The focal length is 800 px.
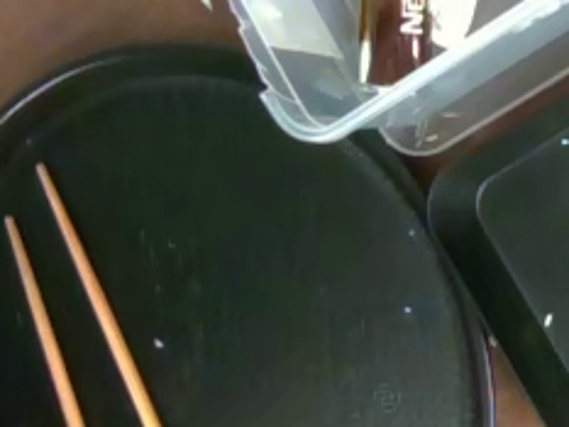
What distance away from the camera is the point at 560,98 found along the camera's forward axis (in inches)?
13.27

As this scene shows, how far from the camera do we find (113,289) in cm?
47.3

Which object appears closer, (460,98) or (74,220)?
(460,98)

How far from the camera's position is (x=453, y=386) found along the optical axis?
0.373 m

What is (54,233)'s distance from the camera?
0.492 meters

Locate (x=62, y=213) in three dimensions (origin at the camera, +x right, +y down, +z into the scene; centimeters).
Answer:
(-12.1, 0.0, 48.7)

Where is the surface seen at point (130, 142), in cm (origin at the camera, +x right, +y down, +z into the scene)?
(-8.0, -3.9, 46.1)

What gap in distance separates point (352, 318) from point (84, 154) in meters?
0.184

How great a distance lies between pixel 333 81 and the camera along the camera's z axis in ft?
1.100

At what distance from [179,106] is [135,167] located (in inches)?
1.73

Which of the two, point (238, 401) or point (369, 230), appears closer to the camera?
point (369, 230)

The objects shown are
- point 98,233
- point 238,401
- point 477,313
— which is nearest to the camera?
point 477,313

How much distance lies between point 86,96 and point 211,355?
0.521 ft

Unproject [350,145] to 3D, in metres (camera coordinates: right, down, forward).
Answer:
(0.033, -0.033, 0.390)

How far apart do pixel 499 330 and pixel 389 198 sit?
8.3 centimetres

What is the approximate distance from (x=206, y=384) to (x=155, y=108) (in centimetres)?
15.1

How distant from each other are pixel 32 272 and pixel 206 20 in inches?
7.12

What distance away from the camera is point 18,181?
0.504 metres

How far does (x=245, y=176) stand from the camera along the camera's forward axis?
1.395 ft

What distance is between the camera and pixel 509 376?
0.363 meters

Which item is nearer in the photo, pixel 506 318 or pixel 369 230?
pixel 506 318

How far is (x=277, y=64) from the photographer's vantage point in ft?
1.000

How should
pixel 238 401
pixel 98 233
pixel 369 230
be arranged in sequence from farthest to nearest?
pixel 98 233 → pixel 238 401 → pixel 369 230
